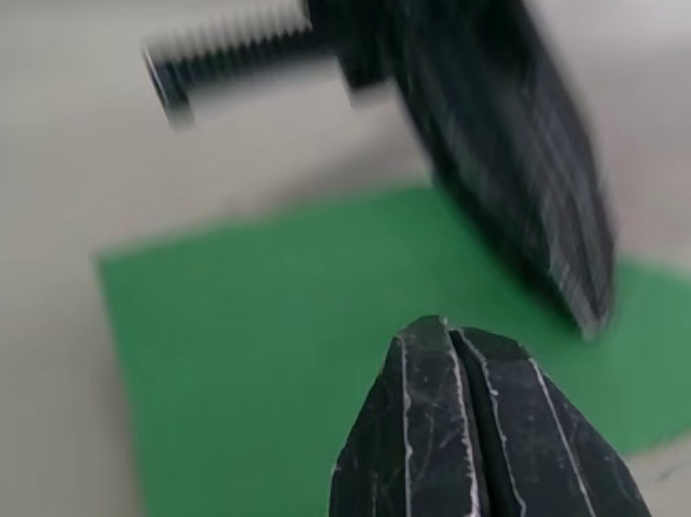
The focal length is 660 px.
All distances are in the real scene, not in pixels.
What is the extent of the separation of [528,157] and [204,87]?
0.081m

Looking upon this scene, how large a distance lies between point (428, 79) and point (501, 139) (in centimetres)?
2.0

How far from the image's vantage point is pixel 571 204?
12.8 cm

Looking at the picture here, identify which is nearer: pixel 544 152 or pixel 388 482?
pixel 388 482

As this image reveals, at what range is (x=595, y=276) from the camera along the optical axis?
131mm

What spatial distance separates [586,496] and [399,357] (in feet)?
0.088

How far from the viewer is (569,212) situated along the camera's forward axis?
128 millimetres

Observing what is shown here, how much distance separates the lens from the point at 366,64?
15.9 cm

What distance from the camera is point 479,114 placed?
0.133 meters

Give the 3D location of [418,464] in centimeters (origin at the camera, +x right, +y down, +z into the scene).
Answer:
(0.7, 2.0, 6.2)

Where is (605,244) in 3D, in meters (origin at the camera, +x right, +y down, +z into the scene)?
(0.055, -0.003, 0.133)

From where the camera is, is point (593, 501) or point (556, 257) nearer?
point (593, 501)

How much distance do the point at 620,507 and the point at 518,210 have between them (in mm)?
78

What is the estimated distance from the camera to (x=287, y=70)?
165mm

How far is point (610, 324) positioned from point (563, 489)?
0.087m

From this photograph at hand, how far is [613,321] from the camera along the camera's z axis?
0.139m

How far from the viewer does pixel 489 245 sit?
5.53 inches

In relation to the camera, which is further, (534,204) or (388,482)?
(534,204)

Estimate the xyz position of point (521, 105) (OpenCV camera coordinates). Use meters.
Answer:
(0.037, -0.032, 0.134)

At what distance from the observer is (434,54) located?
5.37 inches
